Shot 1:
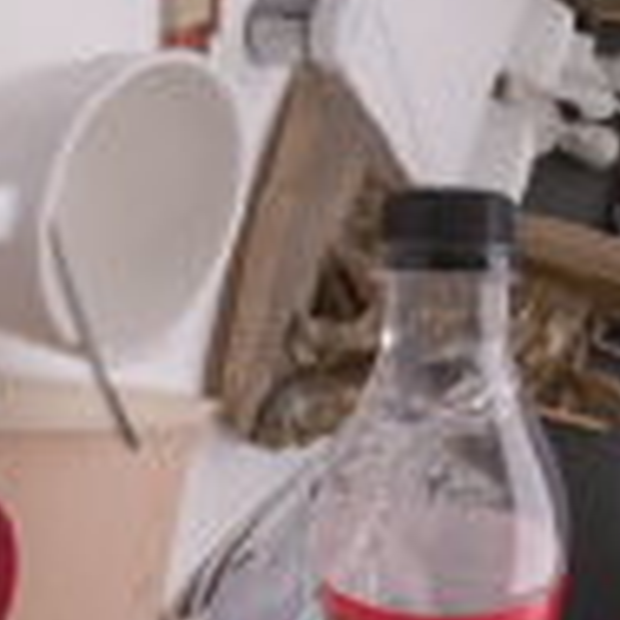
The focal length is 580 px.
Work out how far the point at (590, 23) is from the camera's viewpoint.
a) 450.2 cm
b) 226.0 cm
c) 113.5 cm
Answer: b
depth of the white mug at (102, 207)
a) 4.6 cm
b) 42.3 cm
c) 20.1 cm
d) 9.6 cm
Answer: c
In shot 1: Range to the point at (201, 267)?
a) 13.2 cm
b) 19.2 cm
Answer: b
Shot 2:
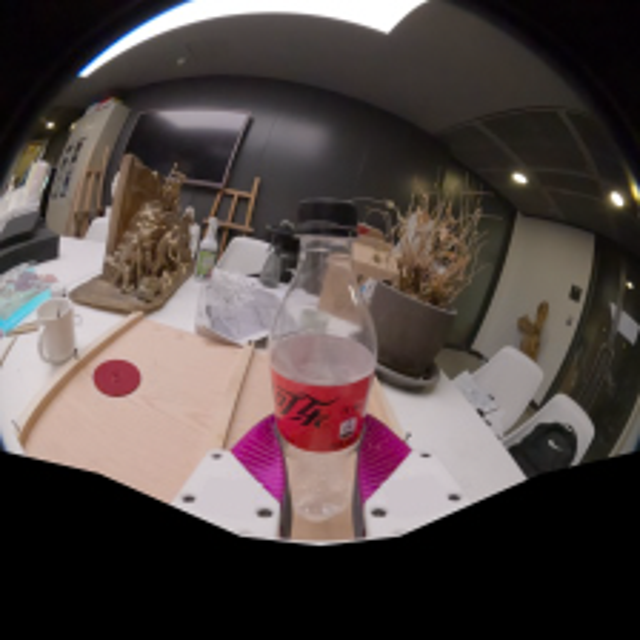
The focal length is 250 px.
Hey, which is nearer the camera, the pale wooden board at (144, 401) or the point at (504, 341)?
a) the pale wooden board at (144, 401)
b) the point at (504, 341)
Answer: a
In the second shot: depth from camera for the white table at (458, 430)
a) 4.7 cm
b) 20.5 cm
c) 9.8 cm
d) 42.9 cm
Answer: d
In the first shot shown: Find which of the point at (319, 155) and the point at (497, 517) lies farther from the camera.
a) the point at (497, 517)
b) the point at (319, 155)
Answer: b
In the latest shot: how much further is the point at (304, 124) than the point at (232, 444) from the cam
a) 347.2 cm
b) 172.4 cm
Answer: b
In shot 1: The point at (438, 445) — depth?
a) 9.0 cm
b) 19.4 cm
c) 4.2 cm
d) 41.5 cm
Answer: a
